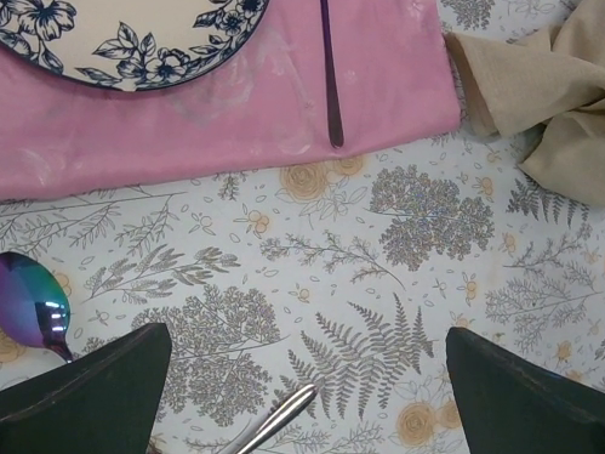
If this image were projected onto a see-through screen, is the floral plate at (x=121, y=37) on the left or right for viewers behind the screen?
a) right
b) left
a
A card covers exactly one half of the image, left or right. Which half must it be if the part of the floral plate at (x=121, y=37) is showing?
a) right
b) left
a
